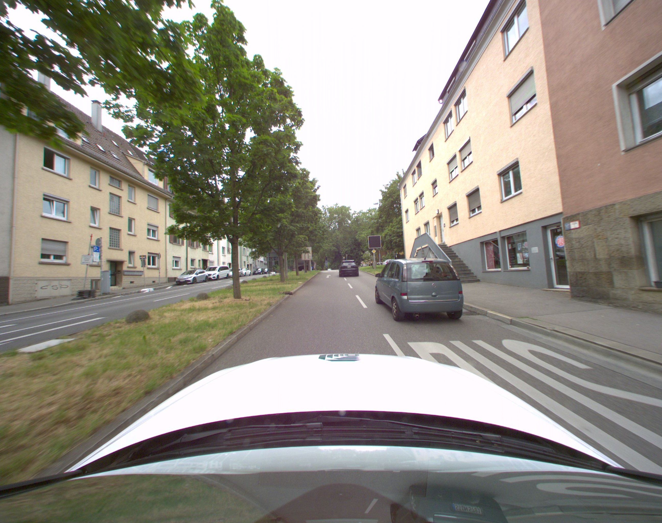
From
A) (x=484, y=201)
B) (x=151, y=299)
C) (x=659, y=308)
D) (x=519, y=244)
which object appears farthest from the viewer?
(x=151, y=299)

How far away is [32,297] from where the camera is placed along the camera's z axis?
49.5ft

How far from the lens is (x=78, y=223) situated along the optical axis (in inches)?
714

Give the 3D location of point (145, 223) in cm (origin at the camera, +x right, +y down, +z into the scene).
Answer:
(-1899, -357, 2469)

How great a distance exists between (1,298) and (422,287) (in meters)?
22.0

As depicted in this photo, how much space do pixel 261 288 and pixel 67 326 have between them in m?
7.56

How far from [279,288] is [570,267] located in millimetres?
11078

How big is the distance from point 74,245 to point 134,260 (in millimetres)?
5422

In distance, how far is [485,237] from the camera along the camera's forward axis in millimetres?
12359

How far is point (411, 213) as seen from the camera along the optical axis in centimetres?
2554

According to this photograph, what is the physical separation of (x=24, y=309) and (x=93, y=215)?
34.6 feet

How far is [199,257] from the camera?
34506mm

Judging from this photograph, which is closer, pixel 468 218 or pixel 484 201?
pixel 484 201

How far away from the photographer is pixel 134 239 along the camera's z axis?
2311 centimetres

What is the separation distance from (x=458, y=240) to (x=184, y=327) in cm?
1483

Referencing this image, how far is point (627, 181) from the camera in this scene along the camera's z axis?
5.44 m

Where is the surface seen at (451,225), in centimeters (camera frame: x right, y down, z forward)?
(763, -225, 1631)

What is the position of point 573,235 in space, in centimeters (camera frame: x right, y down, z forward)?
(636, -66, 663)

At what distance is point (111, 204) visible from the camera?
69.6 feet

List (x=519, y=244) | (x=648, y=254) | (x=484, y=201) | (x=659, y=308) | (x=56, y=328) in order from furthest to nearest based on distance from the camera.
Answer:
(x=484, y=201), (x=519, y=244), (x=56, y=328), (x=648, y=254), (x=659, y=308)

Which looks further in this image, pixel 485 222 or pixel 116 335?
pixel 485 222

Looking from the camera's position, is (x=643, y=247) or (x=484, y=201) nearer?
(x=643, y=247)

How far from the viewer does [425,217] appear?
2109cm
